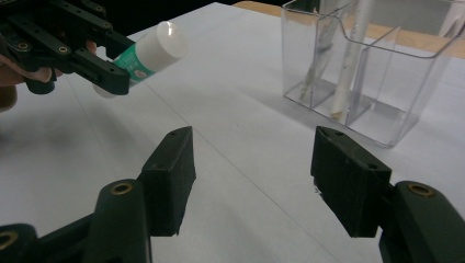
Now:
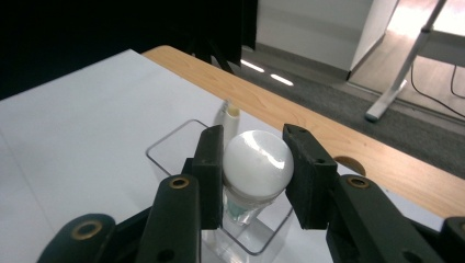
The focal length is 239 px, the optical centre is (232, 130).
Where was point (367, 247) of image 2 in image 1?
on the gripper
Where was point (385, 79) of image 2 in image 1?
out of view
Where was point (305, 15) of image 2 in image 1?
out of view
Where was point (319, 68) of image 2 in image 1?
hidden
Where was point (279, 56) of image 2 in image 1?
hidden
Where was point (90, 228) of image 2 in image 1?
on the gripper
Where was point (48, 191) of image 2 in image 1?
[165, 90]
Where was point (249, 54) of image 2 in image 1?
hidden
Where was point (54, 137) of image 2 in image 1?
hidden
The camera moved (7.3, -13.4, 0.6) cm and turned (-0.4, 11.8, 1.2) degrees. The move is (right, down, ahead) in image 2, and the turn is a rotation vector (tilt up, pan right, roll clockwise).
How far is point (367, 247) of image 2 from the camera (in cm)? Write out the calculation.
In image 1: it moves with the camera, so can't triangulate
Estimated depth: about 5.0 cm
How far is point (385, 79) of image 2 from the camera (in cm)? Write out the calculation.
In image 1: out of view, so can't triangulate
Estimated depth: about 158.6 cm
